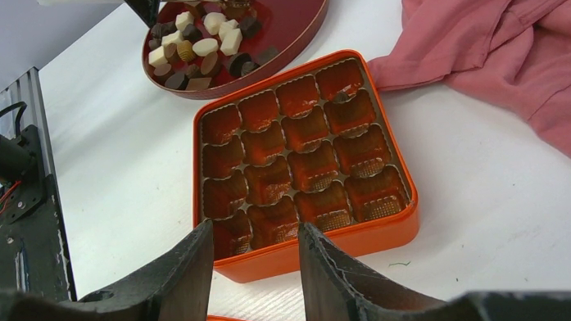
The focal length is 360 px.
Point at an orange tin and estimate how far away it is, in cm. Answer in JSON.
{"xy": [297, 158], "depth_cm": 33.5}
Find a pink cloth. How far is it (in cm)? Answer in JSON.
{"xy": [512, 44], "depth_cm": 31.5}
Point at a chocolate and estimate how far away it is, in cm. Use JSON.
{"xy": [177, 81], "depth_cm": 48.5}
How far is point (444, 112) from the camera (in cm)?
33.3
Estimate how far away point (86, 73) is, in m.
0.65
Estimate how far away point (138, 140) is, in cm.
49.5
